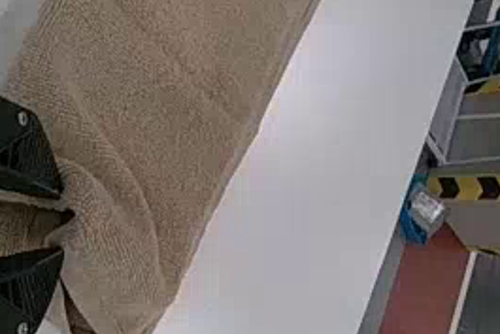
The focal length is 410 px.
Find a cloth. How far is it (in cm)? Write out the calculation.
Position in the image: (148, 72)
Edge pixels: (8, 85), (223, 186)
Size in pixels = √((223 - 8)² + (186 - 85)²) = 238 px
Real size ≈ 15.5 cm
Distance from the camera = focal length × real size / size in pixels = 410 × 15.5 / 238 = 26.7 cm
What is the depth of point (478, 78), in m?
2.33
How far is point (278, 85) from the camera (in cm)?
34.4
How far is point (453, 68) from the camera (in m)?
2.21
